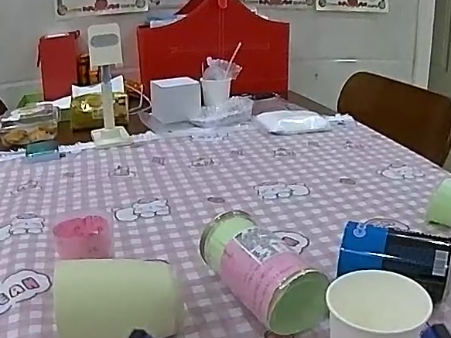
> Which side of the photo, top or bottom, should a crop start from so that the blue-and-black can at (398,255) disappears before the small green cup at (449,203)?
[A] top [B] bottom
[B] bottom
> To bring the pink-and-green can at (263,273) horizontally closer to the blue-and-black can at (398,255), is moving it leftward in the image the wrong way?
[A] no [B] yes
[B] yes
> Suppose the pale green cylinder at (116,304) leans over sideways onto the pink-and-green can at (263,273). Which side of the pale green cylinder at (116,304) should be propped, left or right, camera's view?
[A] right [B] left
[A] right
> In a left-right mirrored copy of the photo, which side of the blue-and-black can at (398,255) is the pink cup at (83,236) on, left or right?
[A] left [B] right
[B] right
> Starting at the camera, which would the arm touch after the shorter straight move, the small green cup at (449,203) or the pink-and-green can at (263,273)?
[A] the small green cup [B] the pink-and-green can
[B] the pink-and-green can
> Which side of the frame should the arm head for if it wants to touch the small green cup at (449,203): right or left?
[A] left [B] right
[B] right
